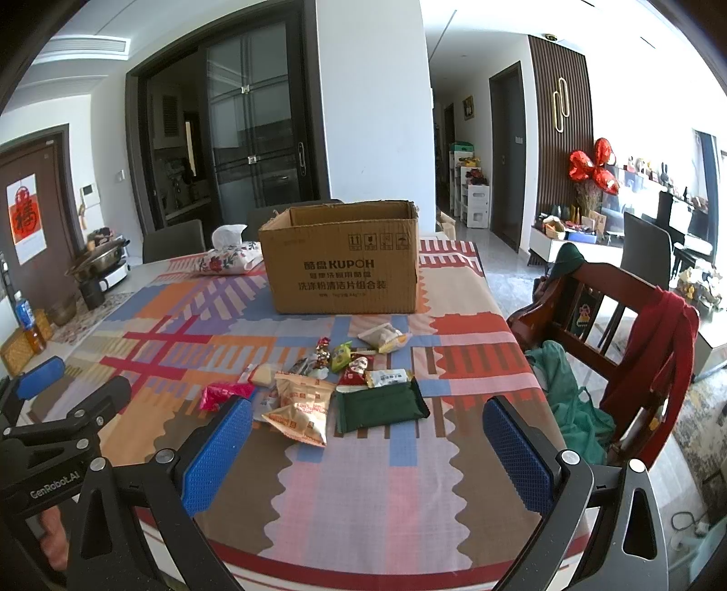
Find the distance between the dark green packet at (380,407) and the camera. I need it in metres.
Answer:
0.270 metres.
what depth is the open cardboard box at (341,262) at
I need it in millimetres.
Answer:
391 millimetres.
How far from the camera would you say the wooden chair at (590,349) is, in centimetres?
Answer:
44.6 centimetres.
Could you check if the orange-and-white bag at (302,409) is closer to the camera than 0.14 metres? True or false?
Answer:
False.
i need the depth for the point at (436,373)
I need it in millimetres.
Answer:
318 millimetres.
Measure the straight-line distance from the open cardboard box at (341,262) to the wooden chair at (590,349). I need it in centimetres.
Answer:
52.8 centimetres.
